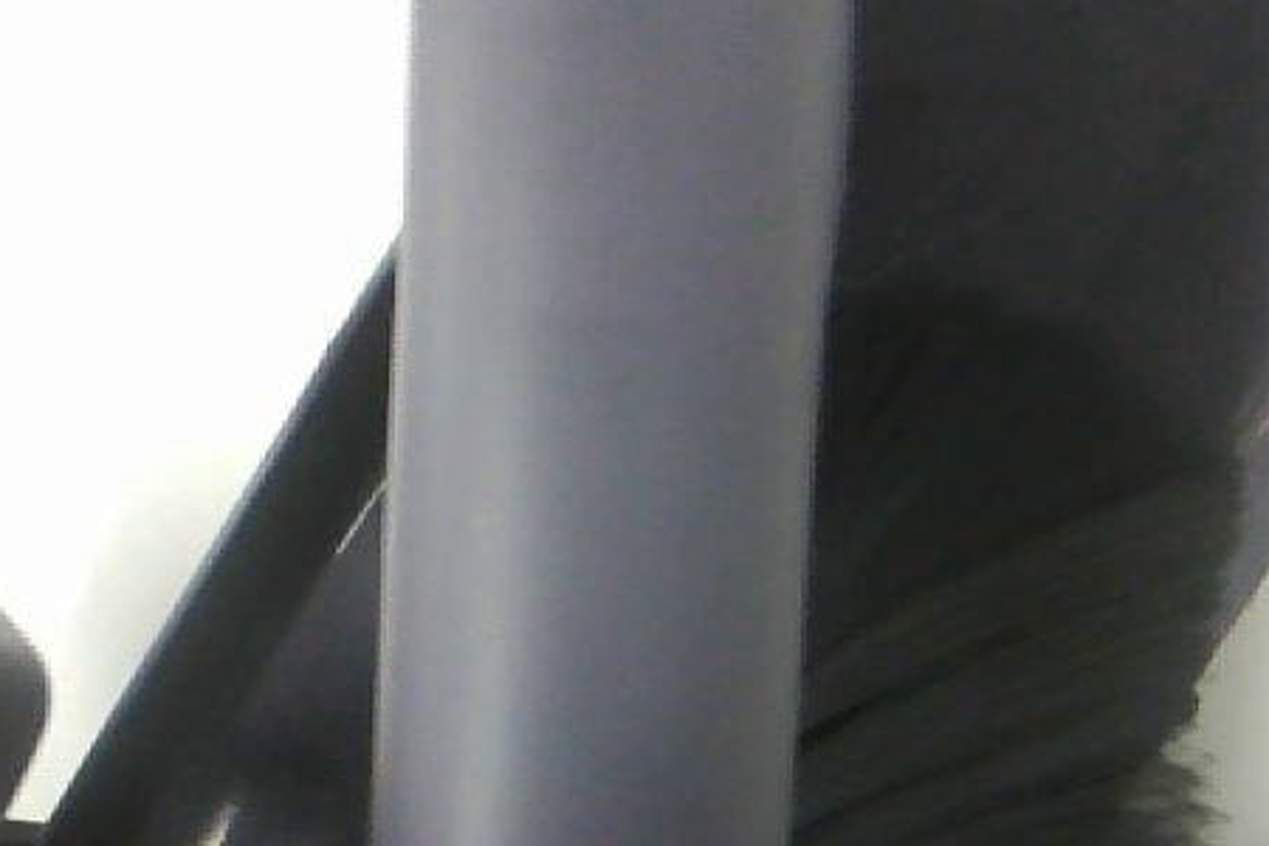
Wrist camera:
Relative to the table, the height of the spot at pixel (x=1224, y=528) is 0.0 centimetres.
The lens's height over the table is 15.6 centimetres.
